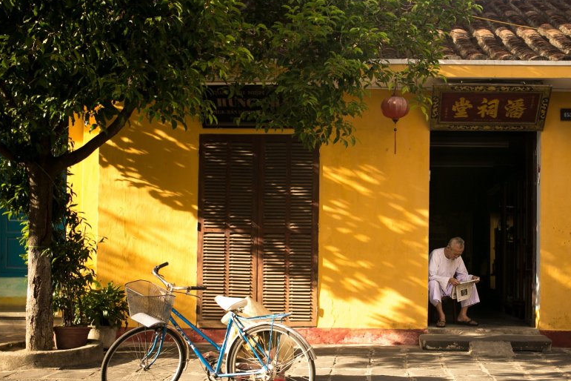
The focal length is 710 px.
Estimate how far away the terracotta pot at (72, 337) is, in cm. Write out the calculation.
Edges: (53, 329), (90, 328)
Physical size ≈ 41.4 cm
Size in the image = √((90 - 53)² + (329 - 328)²) = 37 px
Distance from the camera = focal length · physical size / size in the image = 710 · 41.4 / 37 = 794.4 cm
